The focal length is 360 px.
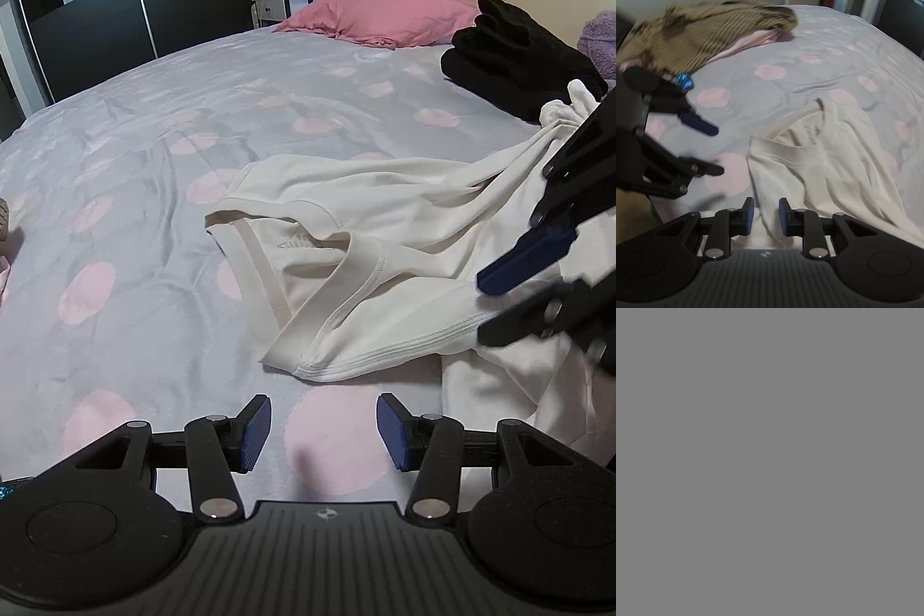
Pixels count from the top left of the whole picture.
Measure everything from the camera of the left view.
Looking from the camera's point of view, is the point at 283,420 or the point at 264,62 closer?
the point at 283,420

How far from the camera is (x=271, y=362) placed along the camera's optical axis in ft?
0.783

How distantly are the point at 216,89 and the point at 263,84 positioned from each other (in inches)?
4.55

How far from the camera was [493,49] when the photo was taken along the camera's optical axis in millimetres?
433

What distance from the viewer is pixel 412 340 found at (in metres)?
0.195

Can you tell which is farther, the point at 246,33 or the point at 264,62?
the point at 246,33

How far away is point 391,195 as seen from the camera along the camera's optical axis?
0.946 ft

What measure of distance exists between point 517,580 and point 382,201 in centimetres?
28.3

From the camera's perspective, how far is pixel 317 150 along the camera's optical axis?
0.419m

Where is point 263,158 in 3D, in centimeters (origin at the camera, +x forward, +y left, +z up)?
(42.2, 5.7, 18.5)

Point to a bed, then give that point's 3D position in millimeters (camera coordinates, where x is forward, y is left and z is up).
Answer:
(140, 139), at (541, 298, 297)

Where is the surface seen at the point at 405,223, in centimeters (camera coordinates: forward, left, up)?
(27.7, -7.7, 6.7)

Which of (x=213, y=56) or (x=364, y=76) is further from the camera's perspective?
(x=213, y=56)

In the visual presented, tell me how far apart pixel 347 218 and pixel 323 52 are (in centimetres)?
80.0

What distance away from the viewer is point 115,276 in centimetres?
31.9

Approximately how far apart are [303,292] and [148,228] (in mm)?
208

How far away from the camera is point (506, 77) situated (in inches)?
17.66

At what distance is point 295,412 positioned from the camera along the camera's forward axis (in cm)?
22.3
